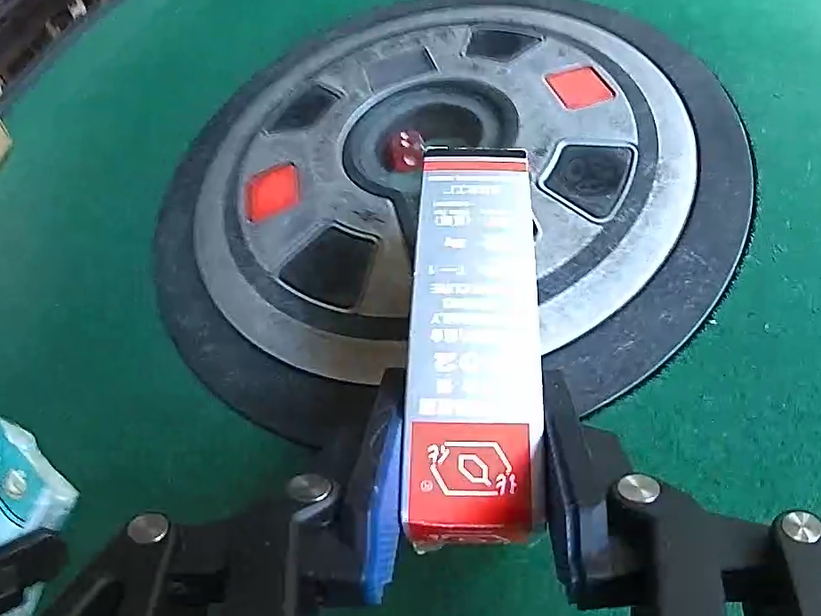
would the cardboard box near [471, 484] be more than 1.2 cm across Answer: yep
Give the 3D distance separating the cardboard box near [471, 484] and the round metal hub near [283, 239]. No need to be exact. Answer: They're about 12 cm apart.
